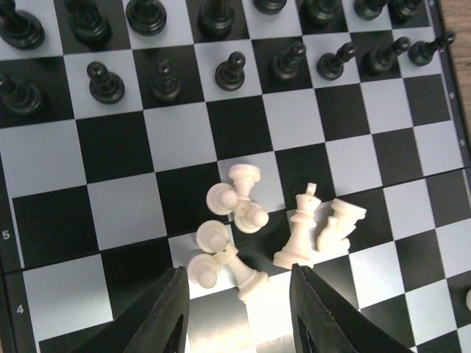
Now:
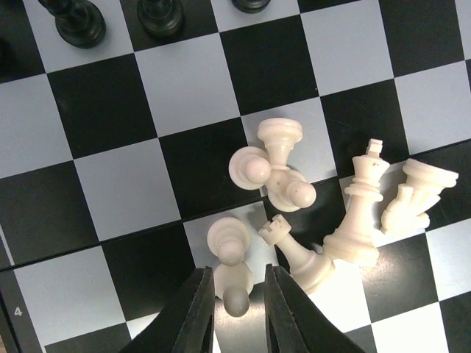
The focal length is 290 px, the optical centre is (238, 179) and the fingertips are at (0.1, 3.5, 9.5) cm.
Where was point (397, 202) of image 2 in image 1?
[326, 229]
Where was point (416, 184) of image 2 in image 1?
[339, 216]
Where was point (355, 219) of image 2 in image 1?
[296, 239]
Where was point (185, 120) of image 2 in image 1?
[176, 161]
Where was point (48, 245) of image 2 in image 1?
[56, 252]
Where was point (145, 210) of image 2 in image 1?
[139, 227]
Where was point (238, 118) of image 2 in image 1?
[215, 162]
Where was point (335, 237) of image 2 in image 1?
[282, 252]
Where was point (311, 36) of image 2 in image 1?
[269, 110]
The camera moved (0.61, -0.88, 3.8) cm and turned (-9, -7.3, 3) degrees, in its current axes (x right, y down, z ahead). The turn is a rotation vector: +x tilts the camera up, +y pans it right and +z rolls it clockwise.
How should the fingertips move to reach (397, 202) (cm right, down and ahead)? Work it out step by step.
Match in image 1: (326, 229)
Lens distortion: small
With the camera's turn undone = (326, 229) rotated by (9, 7.3, -3) degrees = (368, 178)
Disparity in x = 368 - 397 = -29 px
Pixels from centre = 368 - 238 = 130 px
Depth = (focal length * move right - pixels from centre * move ahead) / disparity = (290 * 0.61 - 130 * 3.8) / (-29) = (176.9 - 494) / (-29) = -317.1 / (-29) = 10.9 cm
Right of the camera = (x - centre x) * depth / focal length = (397 - 238) * 10.9 / 290 = 6.0 cm
Down from the camera = (y - centre y) * depth / focal length = (202 - 179) * 10.9 / 290 = 0.9 cm
Offset = (right, down, depth) - fingertips = (6.0, 0.9, 10.9) - (0.1, 3.5, 9.5) = (5.9, -2.6, 1.4) cm
Is that point where the fingertips would close? no
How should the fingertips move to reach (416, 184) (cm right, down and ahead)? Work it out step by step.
Match in image 1: (339, 216)
Lens distortion: small
With the camera's turn undone = (339, 216) rotated by (9, 7.3, -3) degrees = (383, 164)
Disparity in x = 383 - 416 = -33 px
Pixels from centre = 383 - 238 = 145 px
Depth = (focal length * move right - pixels from centre * move ahead) / disparity = (290 * 0.61 - 145 * 3.8) / (-33) = (176.9 - 551) / (-33) = -374.1 / (-33) = 11.3 cm
Right of the camera = (x - centre x) * depth / focal length = (416 - 238) * 11.3 / 290 = 6.9 cm
Down from the camera = (y - centre y) * depth / focal length = (184 - 179) * 11.3 / 290 = 0.2 cm
Offset = (right, down, depth) - fingertips = (6.9, 0.2, 11.3) - (0.1, 3.5, 9.5) = (6.8, -3.3, 1.8) cm
Is that point where the fingertips would close? no
